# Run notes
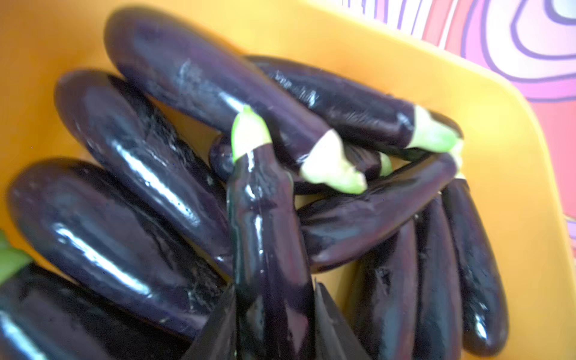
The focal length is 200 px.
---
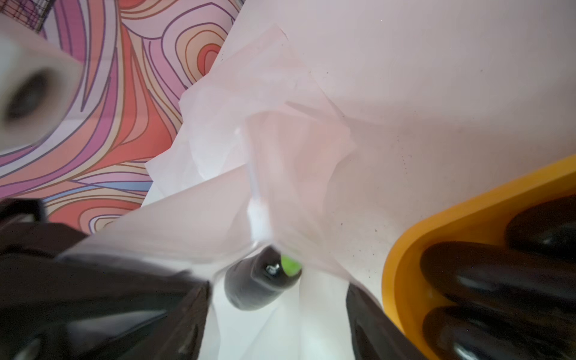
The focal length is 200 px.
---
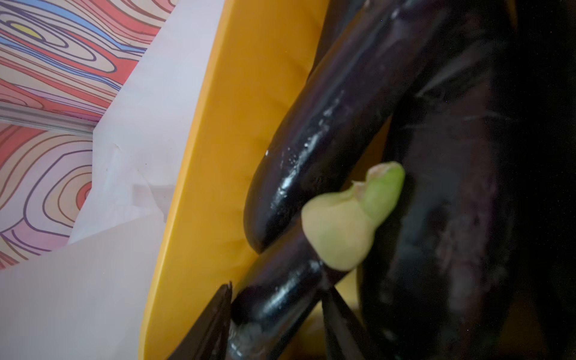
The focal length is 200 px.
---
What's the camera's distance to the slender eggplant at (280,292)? 0.073 metres
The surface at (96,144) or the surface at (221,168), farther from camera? The surface at (96,144)
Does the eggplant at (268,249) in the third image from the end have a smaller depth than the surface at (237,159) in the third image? Yep
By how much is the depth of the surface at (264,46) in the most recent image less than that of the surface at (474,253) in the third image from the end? 0.037 metres
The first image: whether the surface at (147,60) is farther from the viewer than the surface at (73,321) Yep
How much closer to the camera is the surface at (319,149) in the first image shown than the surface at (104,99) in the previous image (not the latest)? 0.343 metres
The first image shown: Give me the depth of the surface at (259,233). 0.087 metres
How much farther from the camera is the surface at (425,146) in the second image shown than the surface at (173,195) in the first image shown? 0.102 metres
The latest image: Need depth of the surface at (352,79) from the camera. 0.066 metres
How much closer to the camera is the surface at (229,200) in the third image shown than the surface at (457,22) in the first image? 0.085 metres
